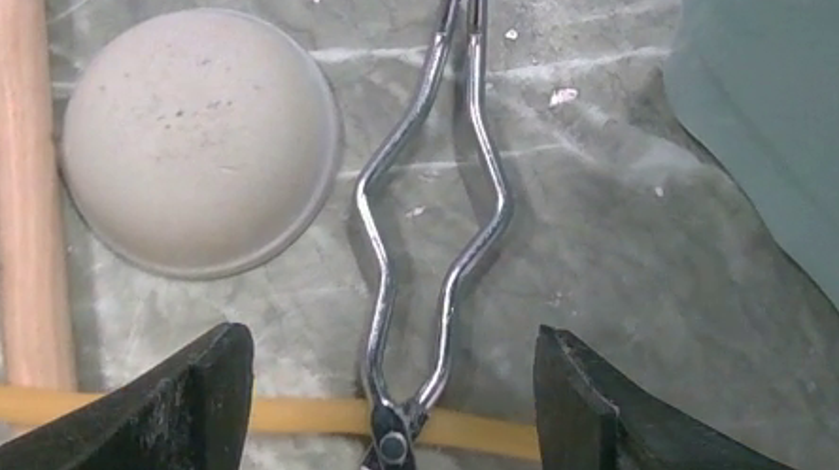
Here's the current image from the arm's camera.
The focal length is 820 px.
Would the white dome at (199, 138) have to move rightward in the picture to reach its centre?
yes

If a cloth is pulled across the picture starting from the right edge, which gets covered first: the stick at (23, 119) or the white dome at (199, 138)?
the white dome

From the camera's view, which way, left or right, would the gripper need to slide to meet the stick at (23, 119)?
left

